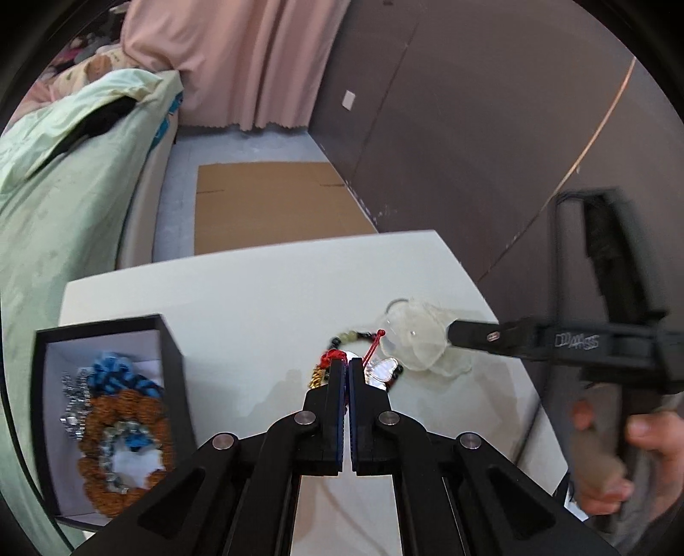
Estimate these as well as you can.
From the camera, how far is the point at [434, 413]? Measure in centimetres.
about 19.2 centimetres

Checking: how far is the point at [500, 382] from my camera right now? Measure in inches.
about 8.8 inches

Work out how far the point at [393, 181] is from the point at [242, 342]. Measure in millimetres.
about 882 millimetres

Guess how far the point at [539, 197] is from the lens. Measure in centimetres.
about 44.6 centimetres

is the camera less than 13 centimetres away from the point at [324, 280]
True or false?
false

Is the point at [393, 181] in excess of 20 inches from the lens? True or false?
true

